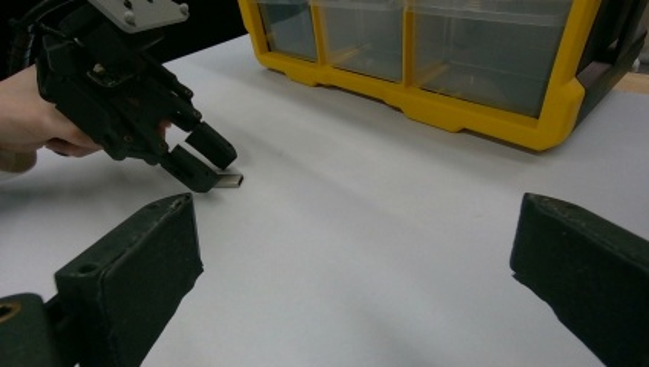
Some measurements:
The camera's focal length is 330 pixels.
| the spot at 443,86 minus the spot at 138,58 depth (cm) | 4.0 |
| nearest pick (the spot at 533,87, the spot at 81,211) | spot at 533,87 |
| the spot at 567,113 depth (from camera) (cm) | 21.1 |
| depth reading for the spot at 114,201 (cm) | 27.8 |
